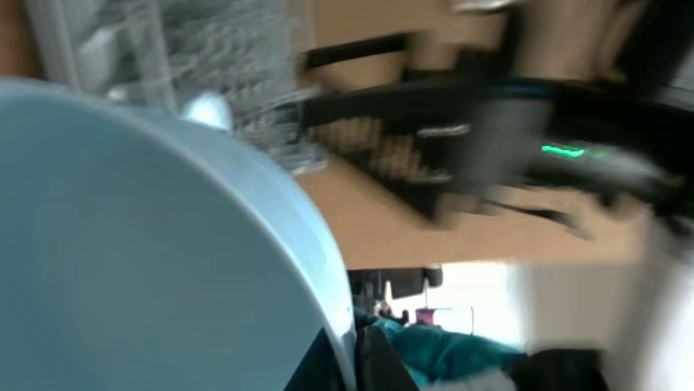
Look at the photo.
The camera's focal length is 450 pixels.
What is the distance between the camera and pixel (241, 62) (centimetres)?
63.5 cm
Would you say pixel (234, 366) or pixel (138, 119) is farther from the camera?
pixel (234, 366)
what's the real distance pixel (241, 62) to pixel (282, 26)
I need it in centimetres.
13.9 cm
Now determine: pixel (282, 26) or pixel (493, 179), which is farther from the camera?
pixel (282, 26)
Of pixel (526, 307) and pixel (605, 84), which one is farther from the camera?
pixel (526, 307)
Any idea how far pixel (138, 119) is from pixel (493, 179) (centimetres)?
15.8 cm
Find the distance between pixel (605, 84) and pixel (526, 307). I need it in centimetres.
327.2 cm
